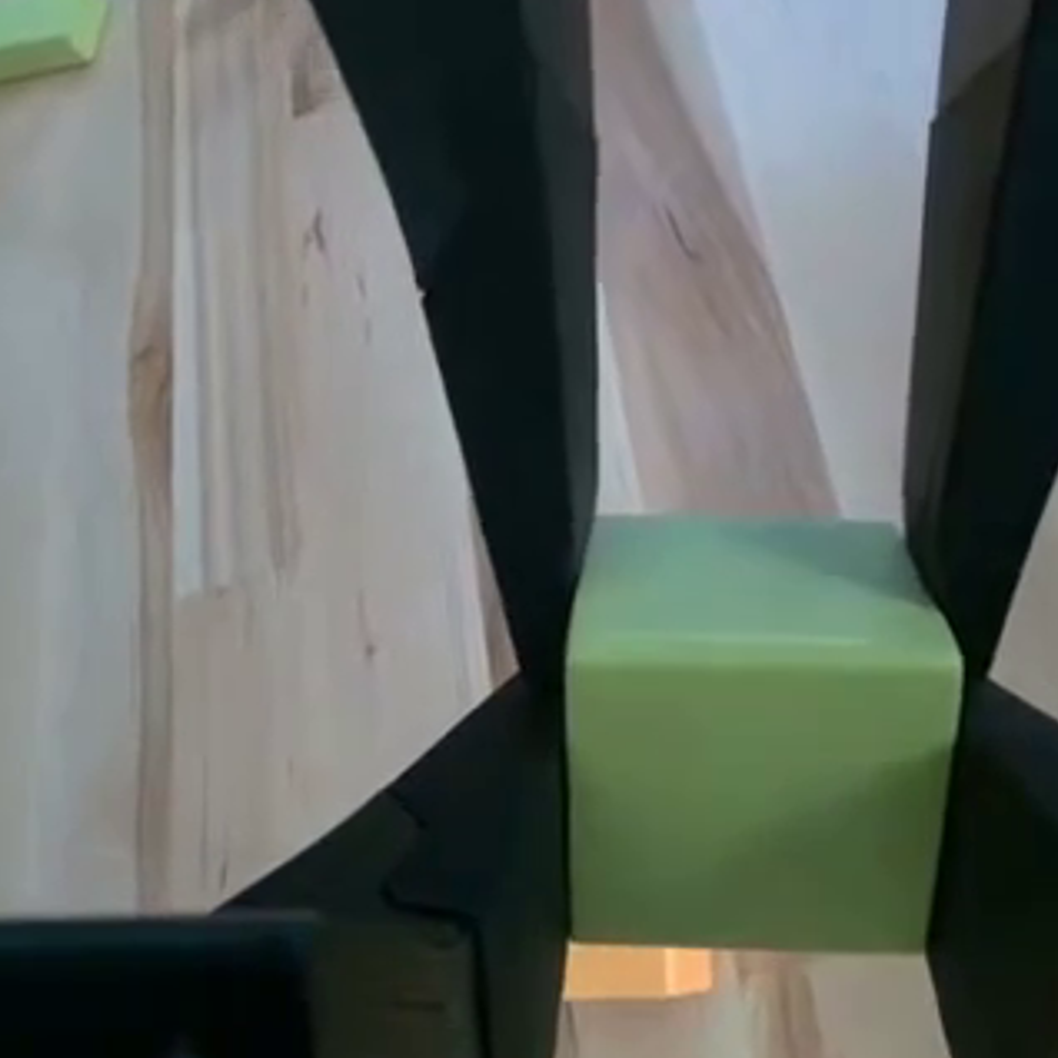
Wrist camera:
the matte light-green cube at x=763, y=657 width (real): 30 millimetres.
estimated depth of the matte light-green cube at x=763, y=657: 84 millimetres.
